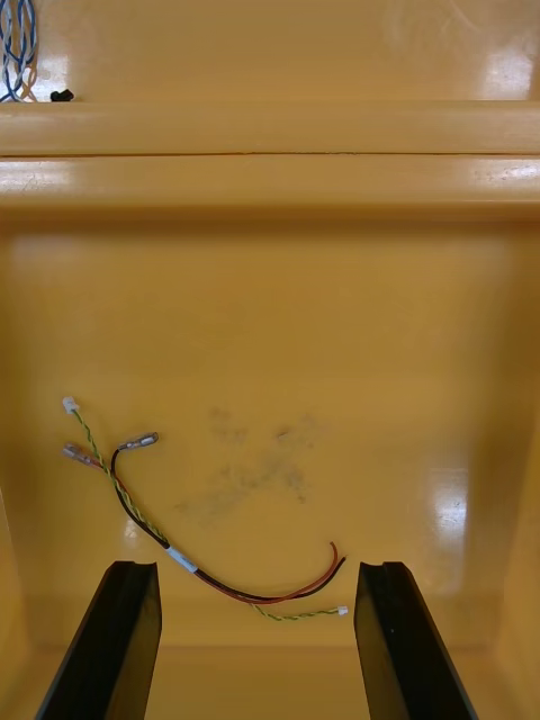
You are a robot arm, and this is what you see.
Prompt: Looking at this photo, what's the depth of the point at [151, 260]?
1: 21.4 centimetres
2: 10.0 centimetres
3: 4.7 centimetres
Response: 1

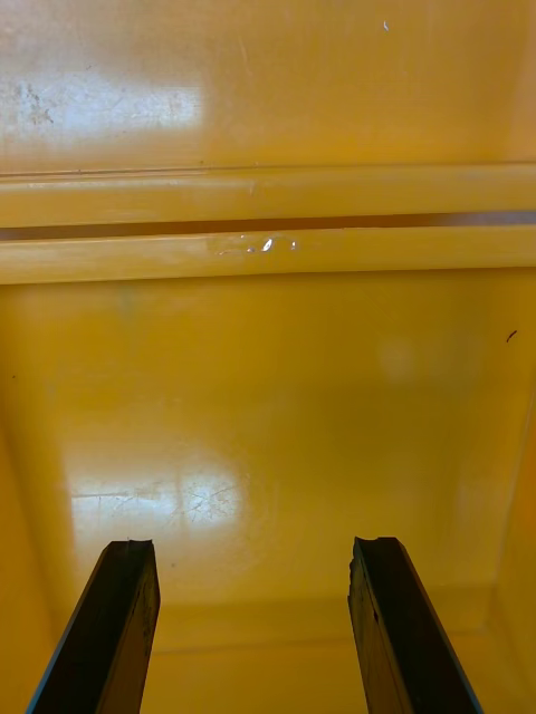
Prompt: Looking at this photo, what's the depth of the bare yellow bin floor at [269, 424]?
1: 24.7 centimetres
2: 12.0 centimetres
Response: 1

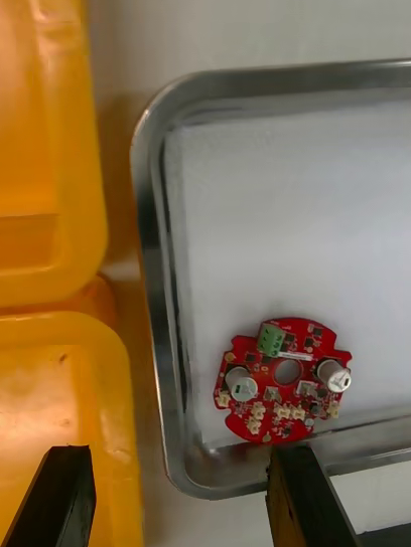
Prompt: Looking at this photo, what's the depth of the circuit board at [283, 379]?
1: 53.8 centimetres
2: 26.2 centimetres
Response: 2

